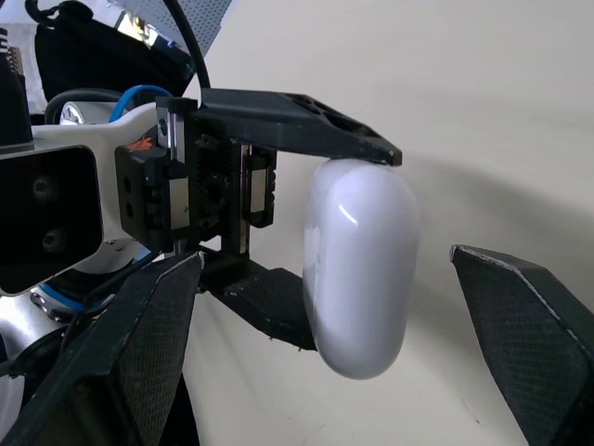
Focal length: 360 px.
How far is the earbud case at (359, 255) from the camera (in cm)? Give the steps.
Real span: about 5.1 cm
Edges: (347, 377), (369, 163)
Span in pixels = sqrt((369 - 347)^2 + (377 - 163)^2) = 215 px
Distance = focal length * real span / span in pixels = 360 * 5.1 / 215 = 8.5 cm
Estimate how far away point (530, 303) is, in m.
0.069
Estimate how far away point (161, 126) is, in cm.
13.4
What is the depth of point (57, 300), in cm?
27.4
